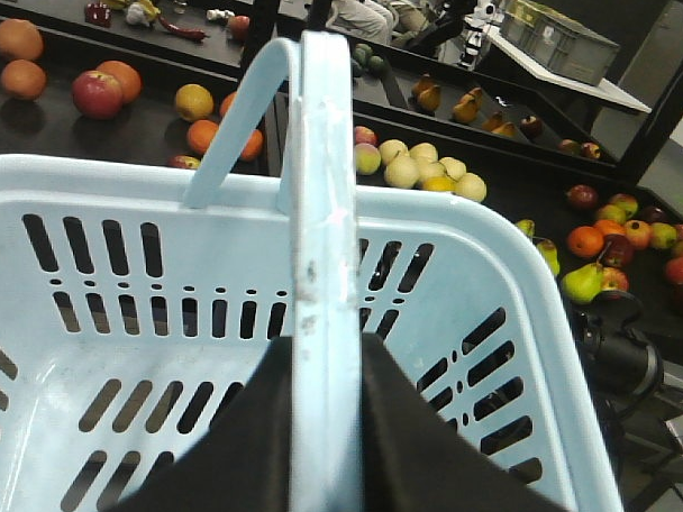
The orange @ <123, 78> has a depth from the camera of 112.6 cm.
The distance between the lens and the green pear @ <583, 281> is 109.9 cm.
Point <80, 100> is at a depth of 104.1 cm.
Of the yellow fruit @ <194, 100> and point <470, 49>, the one in front from the camera's view is the yellow fruit @ <194, 100>.
